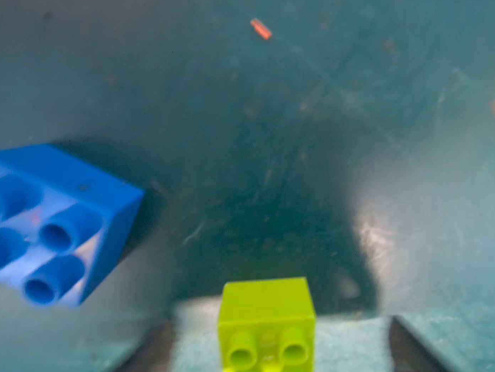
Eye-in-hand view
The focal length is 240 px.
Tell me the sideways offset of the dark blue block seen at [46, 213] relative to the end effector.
Left: 6.3 cm
